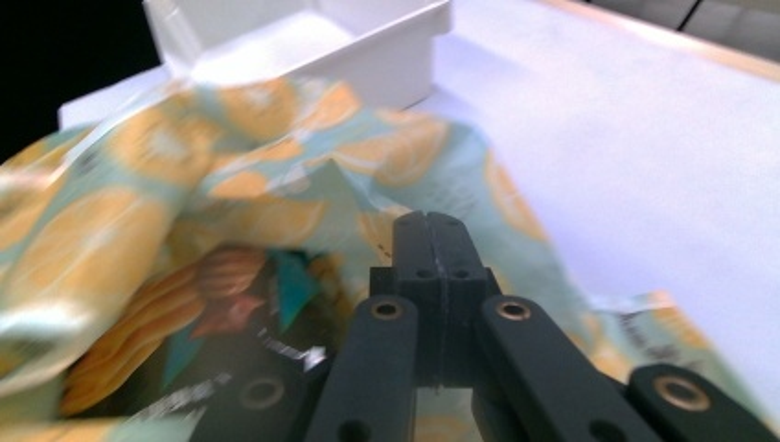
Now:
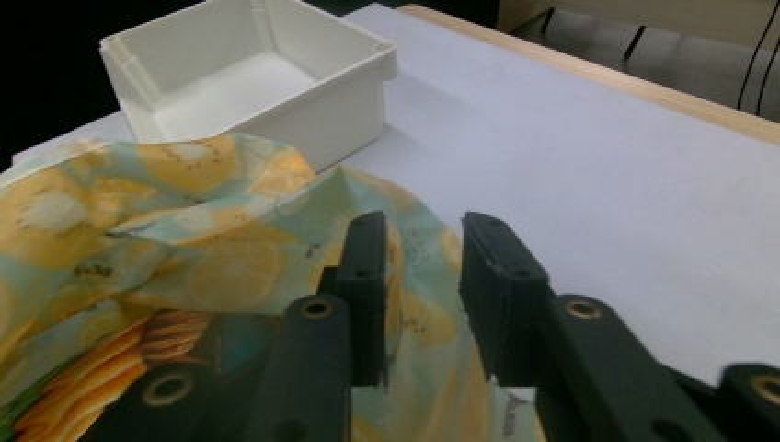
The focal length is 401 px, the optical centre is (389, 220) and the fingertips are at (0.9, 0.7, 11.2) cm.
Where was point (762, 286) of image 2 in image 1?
out of view
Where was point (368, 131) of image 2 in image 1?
[417, 88]
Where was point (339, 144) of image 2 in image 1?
[385, 100]
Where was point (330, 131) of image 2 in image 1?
[377, 85]
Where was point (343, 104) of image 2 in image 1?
[393, 55]
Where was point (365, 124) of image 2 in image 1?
[413, 80]
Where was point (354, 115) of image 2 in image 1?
[403, 69]
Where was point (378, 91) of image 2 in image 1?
[428, 46]
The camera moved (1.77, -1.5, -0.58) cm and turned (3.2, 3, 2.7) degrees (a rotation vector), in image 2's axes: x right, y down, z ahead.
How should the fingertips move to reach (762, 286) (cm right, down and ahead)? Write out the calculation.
Same point in image 1: out of view, so can't triangulate
Estimated depth ~ 22.0 cm
Right of the camera = (x - centre x) * depth / focal length = (762 - 389) * 22.0 / 401 = 20.5 cm
Down from the camera = (y - centre y) * depth / focal length = (286 - 220) * 22.0 / 401 = 3.6 cm
Offset = (right, down, depth) - fingertips = (20.5, 3.6, 22.0) - (0.9, 0.7, 11.2) = (19.6, 2.9, 10.8) cm
Between the fingers? no
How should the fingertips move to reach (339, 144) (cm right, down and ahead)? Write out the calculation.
Same point in image 1: (385, 100)
Lens distortion: small
Without the rotation = (385, 100) rotated by (-3.2, -3, -2.7) degrees = (359, 125)
Disparity in x = 359 - 339 = 20 px
Pixels from centre = 359 - 389 = -30 px
Depth = (focal length * move right - pixels from centre * move ahead) / disparity = (401 * 1.77 - (-30) * (-0.58)) / 20 = (709.77 - 17.4) / 20 = 692.37 / 20 = 34.6 cm
Right of the camera = (x - centre x) * depth / focal length = (339 - 389) * 34.6 / 401 = -4.3 cm
Down from the camera = (y - centre y) * depth / focal length = (144 - 220) * 34.6 / 401 = -6.6 cm
Offset = (right, down, depth) - fingertips = (-4.3, -6.6, 34.6) - (0.9, 0.7, 11.2) = (-5.2, -7.3, 23.4) cm
Between the fingers? no
